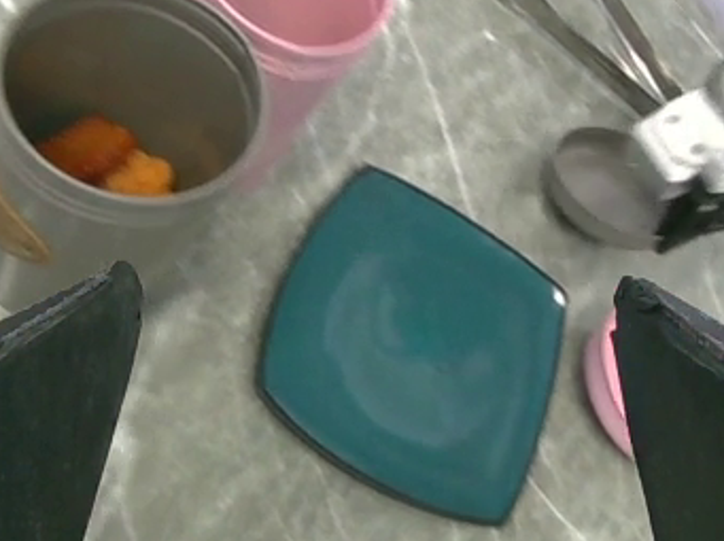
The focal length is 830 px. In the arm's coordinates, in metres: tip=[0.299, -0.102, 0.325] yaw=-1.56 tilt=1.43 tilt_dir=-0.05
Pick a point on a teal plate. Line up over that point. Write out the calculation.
Teal plate: pixel (412, 338)
Spot straight below the gripper: (97, 529)
Error right in the picture ≈ 0.157 m
Error up in the picture ≈ 0.120 m
Picture right, in the arm's axes = (cos(yaw), sin(yaw)) = (cos(-1.56), sin(-1.56)) = (0.011, -1.000)
Picture up, in the arm's axes = (-sin(yaw), cos(yaw)) = (1.000, 0.011)
Move = error right · picture right + error up · picture up = 0.157 · (0.011, -1.000) + 0.120 · (1.000, 0.011) = (0.122, -0.156) m
Goal = tip + move = (0.299, -0.102) + (0.122, -0.156) = (0.421, -0.258) m
Distance to move = √(0.122² + (-0.156)²) = 0.198 m
Lined up already (within 0.02 m)? 0.198 ≥ 0.02, so no
